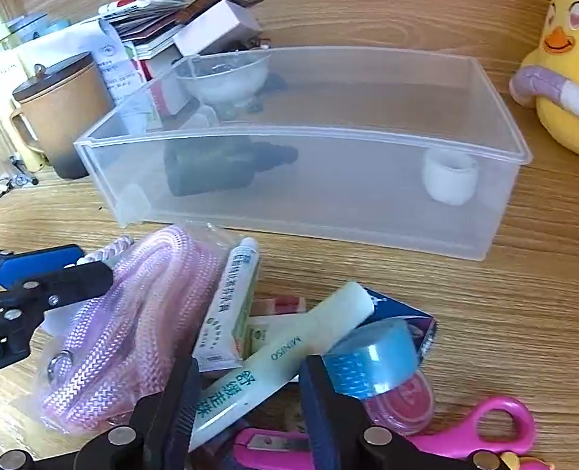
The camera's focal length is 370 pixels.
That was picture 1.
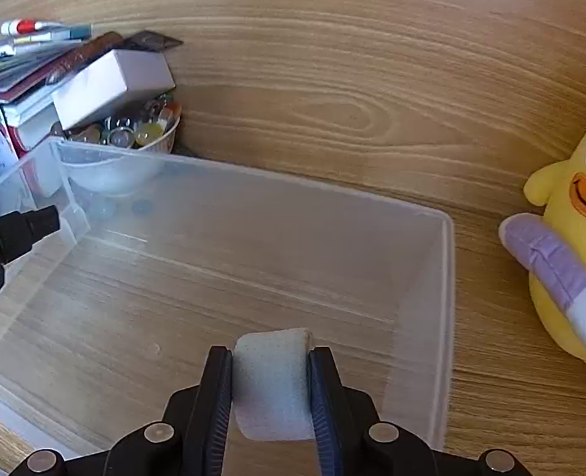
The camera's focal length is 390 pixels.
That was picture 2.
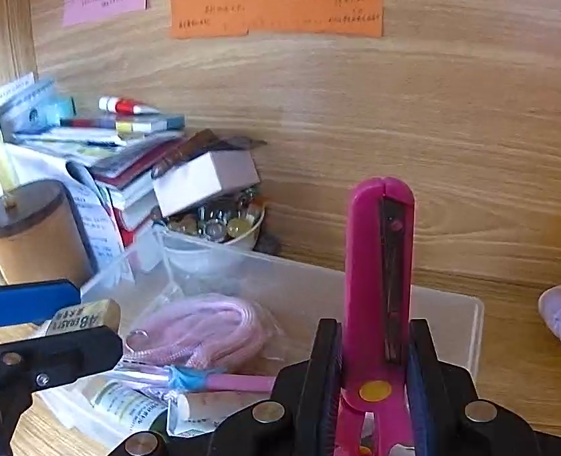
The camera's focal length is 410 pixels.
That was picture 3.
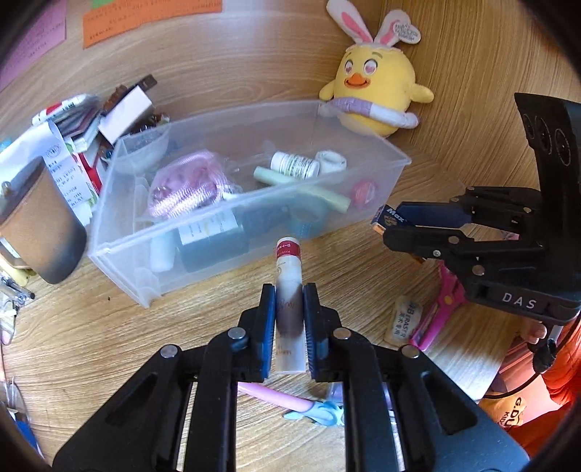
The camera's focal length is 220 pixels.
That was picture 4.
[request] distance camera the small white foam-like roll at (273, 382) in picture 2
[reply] Roughly 4.4 in from the viewpoint.
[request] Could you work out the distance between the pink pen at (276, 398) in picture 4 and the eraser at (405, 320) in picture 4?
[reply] Roughly 4.3 in in a straight line.
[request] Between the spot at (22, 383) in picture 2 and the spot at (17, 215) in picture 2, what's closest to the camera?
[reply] The spot at (17, 215) in picture 2 is closest.
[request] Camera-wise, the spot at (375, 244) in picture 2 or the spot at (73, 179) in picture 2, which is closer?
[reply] The spot at (375, 244) in picture 2 is closest.
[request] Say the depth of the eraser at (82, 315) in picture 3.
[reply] Roughly 6.5 in from the viewpoint.
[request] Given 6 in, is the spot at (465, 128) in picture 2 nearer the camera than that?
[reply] nope
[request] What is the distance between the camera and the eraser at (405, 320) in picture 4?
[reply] 5.8 in or so.
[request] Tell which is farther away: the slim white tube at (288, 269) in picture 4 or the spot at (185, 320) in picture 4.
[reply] The spot at (185, 320) in picture 4.
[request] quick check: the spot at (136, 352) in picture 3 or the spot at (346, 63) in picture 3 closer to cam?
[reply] The closer one is the spot at (136, 352) in picture 3.
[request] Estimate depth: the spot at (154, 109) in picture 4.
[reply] 9.6 in or so.
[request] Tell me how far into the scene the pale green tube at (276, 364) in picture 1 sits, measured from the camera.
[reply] Estimated at 4.7 in.
